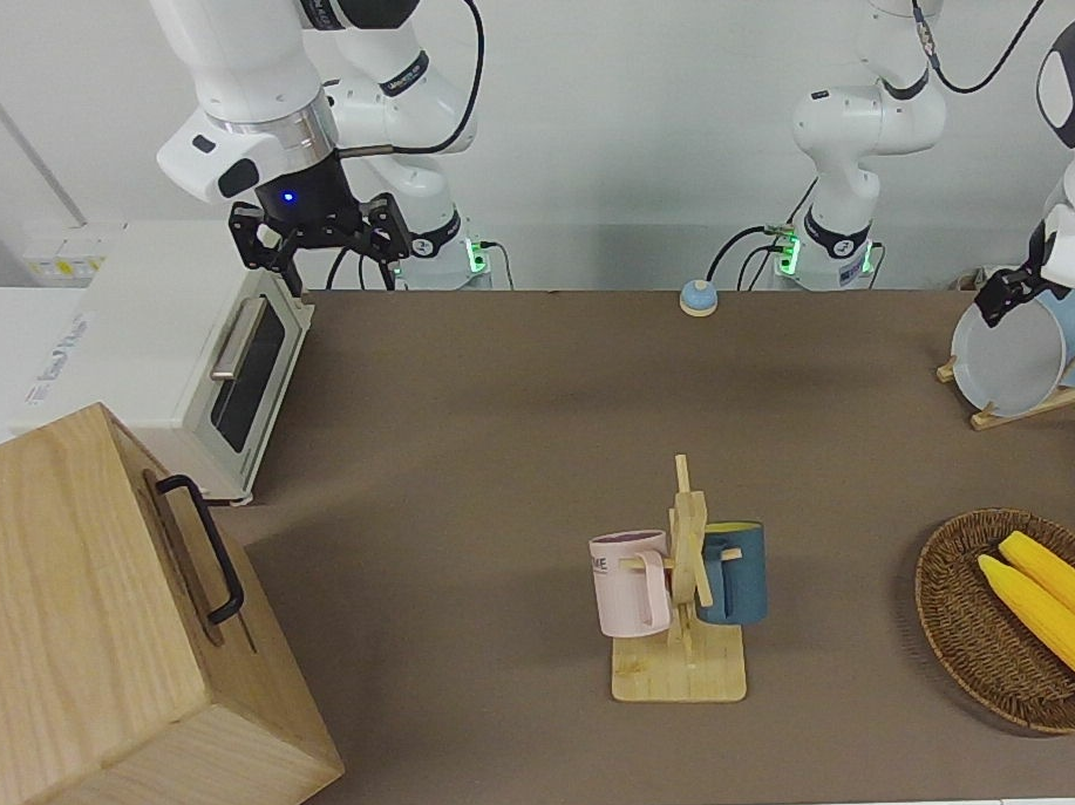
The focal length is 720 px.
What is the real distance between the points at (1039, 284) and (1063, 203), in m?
0.126
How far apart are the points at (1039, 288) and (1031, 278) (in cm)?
2.5
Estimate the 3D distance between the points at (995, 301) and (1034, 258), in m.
0.058
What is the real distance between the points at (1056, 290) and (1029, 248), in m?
0.139
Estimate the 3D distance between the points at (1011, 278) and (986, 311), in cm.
5.1
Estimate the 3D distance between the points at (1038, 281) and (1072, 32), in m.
0.245
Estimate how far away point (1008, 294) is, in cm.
76.4
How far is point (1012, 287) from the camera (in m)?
0.759
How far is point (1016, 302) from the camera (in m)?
0.796
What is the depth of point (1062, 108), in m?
0.630
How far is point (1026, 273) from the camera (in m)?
0.768
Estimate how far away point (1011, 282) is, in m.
0.761
